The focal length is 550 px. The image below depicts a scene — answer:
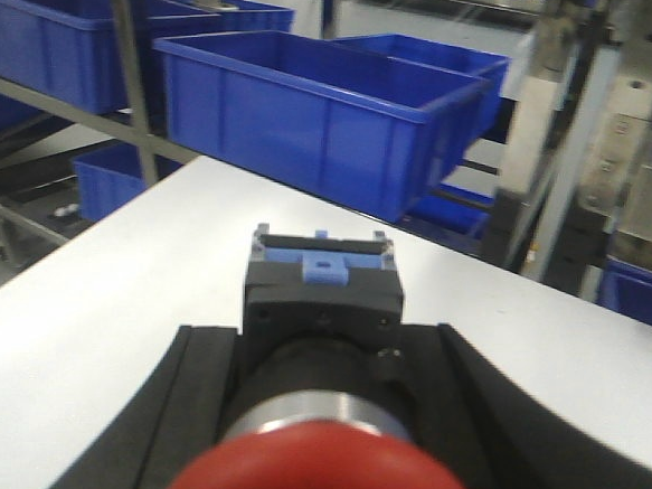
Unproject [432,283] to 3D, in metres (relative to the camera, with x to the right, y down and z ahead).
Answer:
(0.121, 0.045, 0.641)

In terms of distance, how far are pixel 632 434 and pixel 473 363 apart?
0.494 metres

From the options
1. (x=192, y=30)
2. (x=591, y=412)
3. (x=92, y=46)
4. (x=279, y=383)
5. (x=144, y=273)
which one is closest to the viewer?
(x=279, y=383)

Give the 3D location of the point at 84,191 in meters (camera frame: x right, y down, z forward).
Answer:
(-0.640, -0.140, 1.456)

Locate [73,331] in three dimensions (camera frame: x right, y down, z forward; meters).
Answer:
(-0.255, 0.088, 0.562)

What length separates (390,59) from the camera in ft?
3.452

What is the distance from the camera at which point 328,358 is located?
98 millimetres

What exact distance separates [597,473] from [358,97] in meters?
0.700

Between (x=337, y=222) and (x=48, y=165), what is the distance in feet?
4.205

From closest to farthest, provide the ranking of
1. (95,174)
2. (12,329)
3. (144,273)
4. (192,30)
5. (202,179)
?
1. (12,329)
2. (144,273)
3. (202,179)
4. (192,30)
5. (95,174)

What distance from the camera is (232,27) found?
132.9 cm

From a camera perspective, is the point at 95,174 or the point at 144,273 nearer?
the point at 144,273

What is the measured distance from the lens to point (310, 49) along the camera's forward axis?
1123mm

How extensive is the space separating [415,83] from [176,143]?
458mm

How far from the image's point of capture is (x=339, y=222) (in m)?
0.720

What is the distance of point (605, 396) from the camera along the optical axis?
53.5cm

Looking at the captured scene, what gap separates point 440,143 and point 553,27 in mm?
272

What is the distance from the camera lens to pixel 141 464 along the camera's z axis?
0.077m

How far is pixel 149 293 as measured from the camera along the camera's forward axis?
609 mm

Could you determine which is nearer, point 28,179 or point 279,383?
point 279,383

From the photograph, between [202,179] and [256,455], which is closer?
[256,455]

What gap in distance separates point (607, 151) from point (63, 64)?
0.918 meters

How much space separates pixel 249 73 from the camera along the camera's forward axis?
31.59 inches
